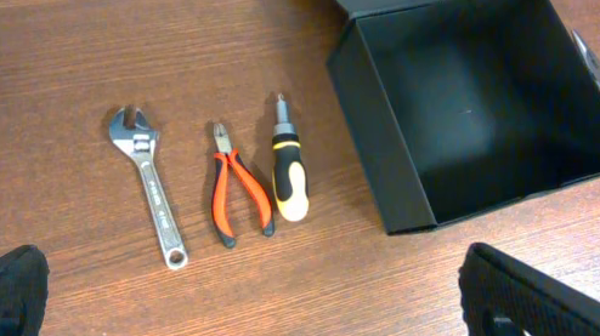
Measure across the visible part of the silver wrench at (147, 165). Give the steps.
Physical span ~ 14.6 cm
Endpoints: (122, 108), (188, 257)
Span in pixels = sqrt((188 - 122)**2 + (257 - 108)**2) = 163 px
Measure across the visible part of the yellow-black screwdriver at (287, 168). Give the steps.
Physical span ~ 11.9 cm
Endpoints: (281, 95), (293, 221)
Span in pixels = sqrt((293 - 281)**2 + (221 - 95)**2) = 127 px
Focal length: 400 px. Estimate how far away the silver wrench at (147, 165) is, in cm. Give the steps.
Depth = focal length * physical span / span in pixels = 400 * 14.6 / 163 = 35.8 cm
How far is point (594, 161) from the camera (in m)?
0.354
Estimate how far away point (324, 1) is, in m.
0.433
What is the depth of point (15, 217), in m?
0.330
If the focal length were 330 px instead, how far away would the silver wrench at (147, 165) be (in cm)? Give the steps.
Depth = focal length * physical span / span in pixels = 330 * 14.6 / 163 = 29.6 cm
